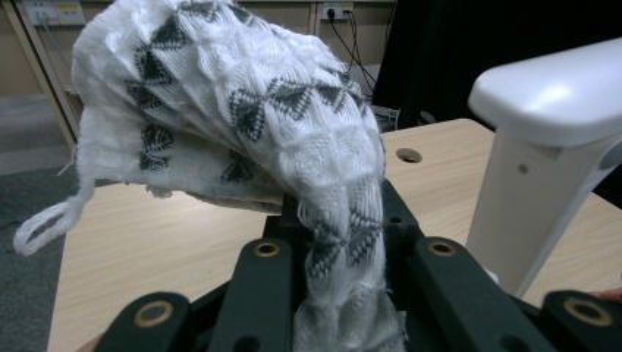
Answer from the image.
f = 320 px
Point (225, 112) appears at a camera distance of 3.0 inches.
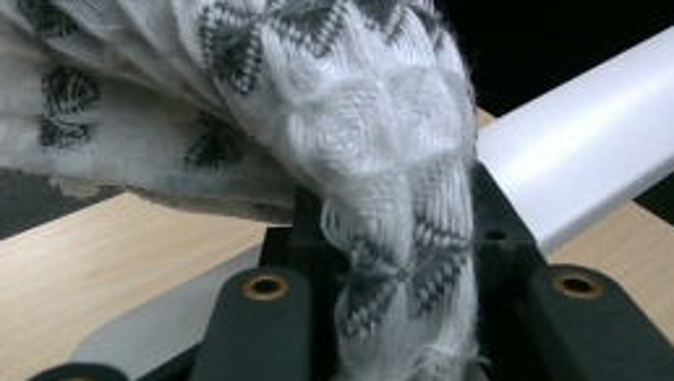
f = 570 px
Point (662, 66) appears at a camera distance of 6.2 inches.
